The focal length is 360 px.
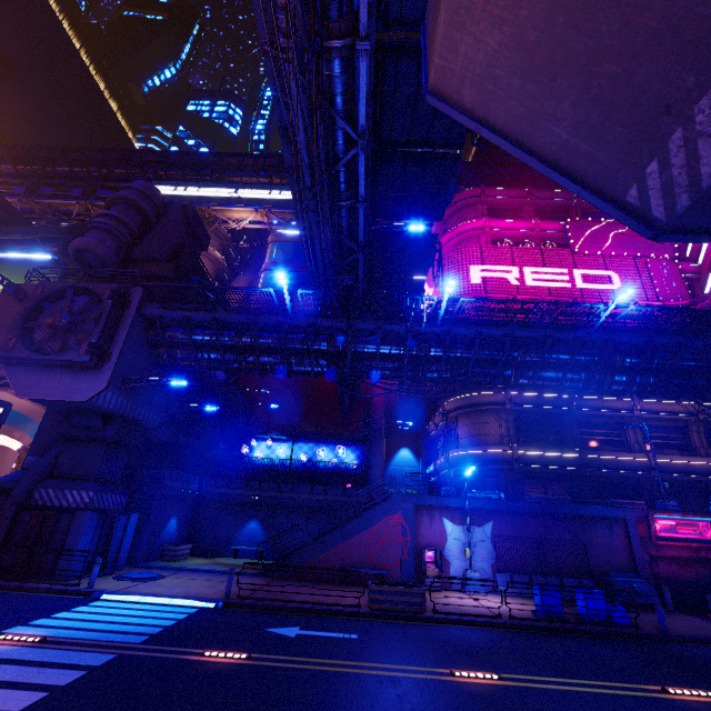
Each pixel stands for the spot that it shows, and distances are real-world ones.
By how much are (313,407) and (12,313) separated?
24371 mm

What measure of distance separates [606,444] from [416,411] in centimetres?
1930

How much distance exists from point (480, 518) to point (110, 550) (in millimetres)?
19298

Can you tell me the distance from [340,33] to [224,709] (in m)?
14.9

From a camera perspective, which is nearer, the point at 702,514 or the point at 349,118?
the point at 349,118

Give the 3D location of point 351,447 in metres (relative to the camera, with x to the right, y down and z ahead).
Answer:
(-0.38, 8.94, 34.69)

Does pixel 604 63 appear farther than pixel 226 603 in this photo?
No

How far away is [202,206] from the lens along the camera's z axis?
154ft

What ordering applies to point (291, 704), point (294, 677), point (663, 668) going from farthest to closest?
point (663, 668)
point (294, 677)
point (291, 704)

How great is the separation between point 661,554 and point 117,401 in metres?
30.6

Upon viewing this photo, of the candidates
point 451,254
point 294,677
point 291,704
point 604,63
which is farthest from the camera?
point 451,254

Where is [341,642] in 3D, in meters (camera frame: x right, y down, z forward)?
(-0.41, 8.45, 10.46)

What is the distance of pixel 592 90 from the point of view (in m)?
5.00

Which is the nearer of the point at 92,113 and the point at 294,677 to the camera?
the point at 294,677

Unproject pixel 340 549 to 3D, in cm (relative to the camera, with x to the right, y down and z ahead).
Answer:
(-83, 1076, 1973)

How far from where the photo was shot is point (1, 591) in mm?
13508

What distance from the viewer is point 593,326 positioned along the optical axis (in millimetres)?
17891

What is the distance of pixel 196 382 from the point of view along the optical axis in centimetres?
2689

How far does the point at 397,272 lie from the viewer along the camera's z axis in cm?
2502

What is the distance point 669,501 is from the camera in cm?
2083

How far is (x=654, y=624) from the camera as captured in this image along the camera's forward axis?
14.4 metres

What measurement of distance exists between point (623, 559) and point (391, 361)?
16.9m

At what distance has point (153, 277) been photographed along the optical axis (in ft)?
81.8
